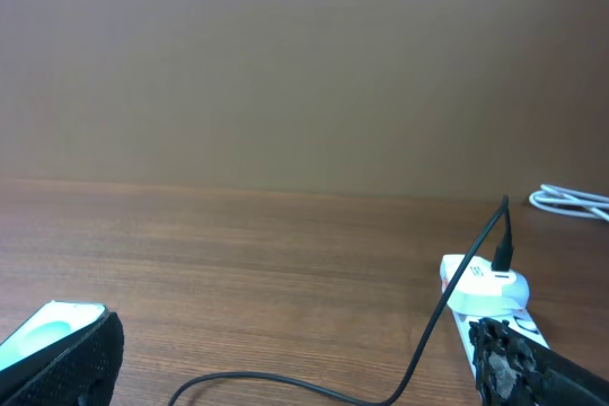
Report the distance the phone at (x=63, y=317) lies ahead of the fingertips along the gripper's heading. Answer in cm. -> The phone at (x=63, y=317): 20.0 cm.
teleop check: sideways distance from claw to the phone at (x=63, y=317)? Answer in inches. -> 9.1 in to the left, more or less.
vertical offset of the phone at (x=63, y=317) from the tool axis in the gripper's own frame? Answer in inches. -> Go 7.0 in down.
